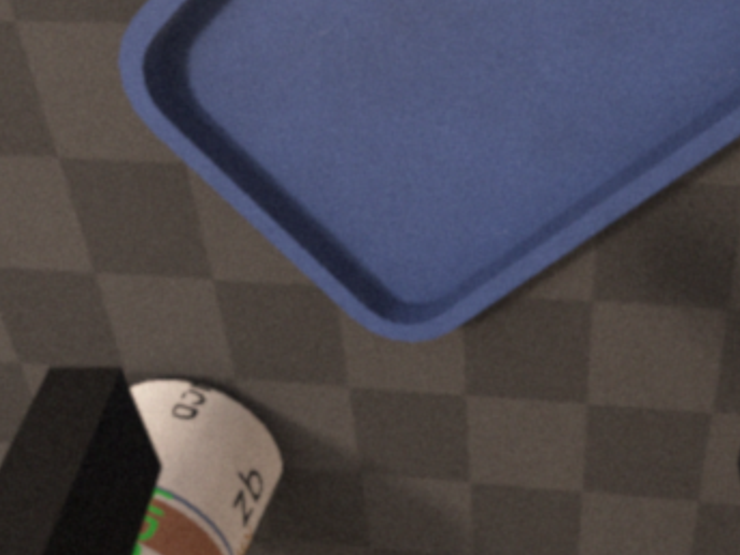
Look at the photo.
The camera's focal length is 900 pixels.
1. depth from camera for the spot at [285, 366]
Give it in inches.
12.2 in
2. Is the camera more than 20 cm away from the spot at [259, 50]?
yes
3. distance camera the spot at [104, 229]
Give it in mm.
298 mm
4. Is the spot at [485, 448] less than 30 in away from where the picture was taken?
yes
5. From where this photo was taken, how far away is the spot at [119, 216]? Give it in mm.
294 mm
